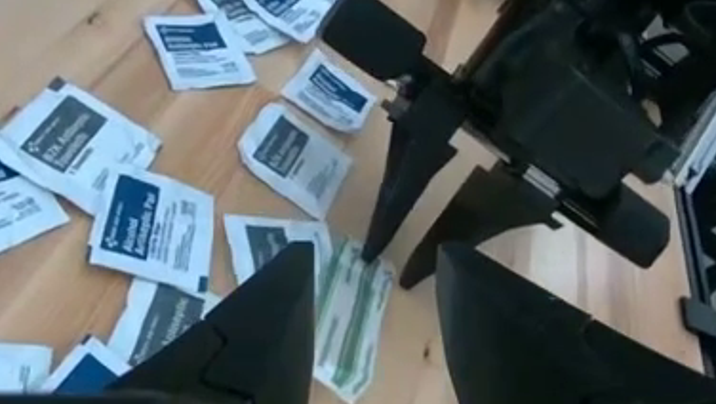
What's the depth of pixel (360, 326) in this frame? 28.4 cm
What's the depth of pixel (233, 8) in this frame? 35.5 cm
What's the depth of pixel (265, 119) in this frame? 32.2 cm
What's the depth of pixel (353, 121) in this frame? 35.8 cm
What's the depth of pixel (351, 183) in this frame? 33.0 cm
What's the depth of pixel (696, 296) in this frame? 45.0 cm
